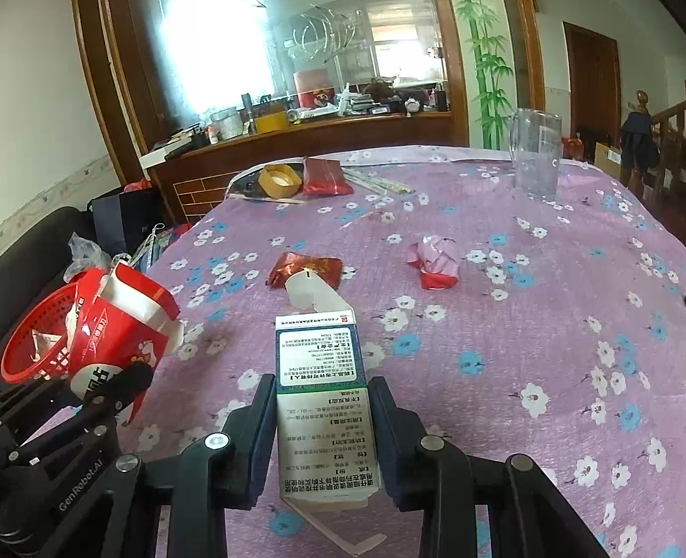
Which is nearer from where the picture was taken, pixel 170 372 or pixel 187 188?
pixel 170 372

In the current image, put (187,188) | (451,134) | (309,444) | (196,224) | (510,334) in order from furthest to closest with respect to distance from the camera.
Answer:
(187,188) > (451,134) > (196,224) > (510,334) > (309,444)

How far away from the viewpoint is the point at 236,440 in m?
0.075

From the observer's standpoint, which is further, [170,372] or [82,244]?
[82,244]

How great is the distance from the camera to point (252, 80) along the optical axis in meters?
0.944

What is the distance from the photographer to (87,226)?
95.8cm

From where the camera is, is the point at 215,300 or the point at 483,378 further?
the point at 215,300

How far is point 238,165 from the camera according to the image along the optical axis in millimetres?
957

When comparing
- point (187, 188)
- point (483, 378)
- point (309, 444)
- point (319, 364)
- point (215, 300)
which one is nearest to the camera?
point (309, 444)

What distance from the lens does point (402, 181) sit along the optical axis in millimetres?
532

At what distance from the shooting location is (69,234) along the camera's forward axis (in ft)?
2.922

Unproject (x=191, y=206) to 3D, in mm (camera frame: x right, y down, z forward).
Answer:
(-632, -318, 1155)

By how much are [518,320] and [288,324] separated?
0.677 ft

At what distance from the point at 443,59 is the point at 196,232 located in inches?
34.28

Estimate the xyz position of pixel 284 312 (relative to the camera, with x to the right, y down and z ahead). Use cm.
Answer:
(-5.6, 3.1, 28.4)

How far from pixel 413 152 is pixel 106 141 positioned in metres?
1.400

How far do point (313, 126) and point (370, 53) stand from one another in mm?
346

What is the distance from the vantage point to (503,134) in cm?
85.6

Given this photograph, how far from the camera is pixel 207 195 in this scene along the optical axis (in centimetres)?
108.2

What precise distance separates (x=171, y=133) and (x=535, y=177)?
1.407 metres

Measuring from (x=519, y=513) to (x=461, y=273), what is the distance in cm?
26.9

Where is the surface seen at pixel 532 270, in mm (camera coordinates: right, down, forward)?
(206, -13, 286)

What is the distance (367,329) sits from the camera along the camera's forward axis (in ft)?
0.828
